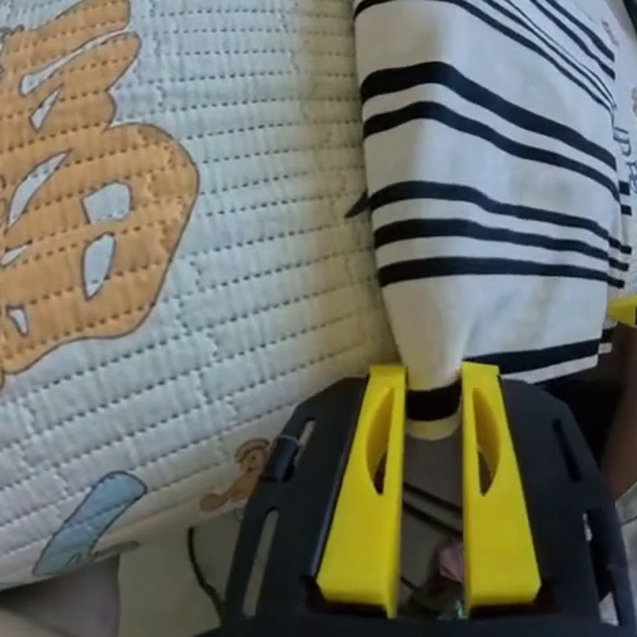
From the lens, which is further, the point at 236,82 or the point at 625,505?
the point at 625,505

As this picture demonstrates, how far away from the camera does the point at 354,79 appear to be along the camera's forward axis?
19.8cm

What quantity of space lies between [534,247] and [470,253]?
5.9cm

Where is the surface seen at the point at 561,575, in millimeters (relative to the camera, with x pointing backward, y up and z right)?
(-48, -46, 40)

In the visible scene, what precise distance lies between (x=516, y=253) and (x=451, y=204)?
0.174 ft

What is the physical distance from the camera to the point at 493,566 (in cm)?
5.4

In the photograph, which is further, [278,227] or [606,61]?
[606,61]

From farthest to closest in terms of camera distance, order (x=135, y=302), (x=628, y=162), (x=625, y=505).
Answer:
1. (x=628, y=162)
2. (x=625, y=505)
3. (x=135, y=302)

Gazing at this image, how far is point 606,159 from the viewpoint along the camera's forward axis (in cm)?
22.9

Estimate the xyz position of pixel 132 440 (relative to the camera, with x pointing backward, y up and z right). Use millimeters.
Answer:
(-148, -46, -79)

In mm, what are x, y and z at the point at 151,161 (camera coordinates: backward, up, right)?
(-154, 66, -74)

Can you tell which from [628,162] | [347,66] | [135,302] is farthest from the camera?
[628,162]

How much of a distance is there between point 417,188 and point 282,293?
2.98 inches

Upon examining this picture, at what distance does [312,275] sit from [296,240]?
18 mm

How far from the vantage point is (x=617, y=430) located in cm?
34.8

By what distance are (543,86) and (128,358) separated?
0.912ft

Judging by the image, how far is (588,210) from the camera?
0.22m

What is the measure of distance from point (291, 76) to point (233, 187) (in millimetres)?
71

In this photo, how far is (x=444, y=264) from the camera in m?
0.16

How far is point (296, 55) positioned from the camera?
0.604 feet

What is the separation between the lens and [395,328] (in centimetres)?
17.0

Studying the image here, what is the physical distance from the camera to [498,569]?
2.10 inches

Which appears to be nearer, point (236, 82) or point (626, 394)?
point (236, 82)
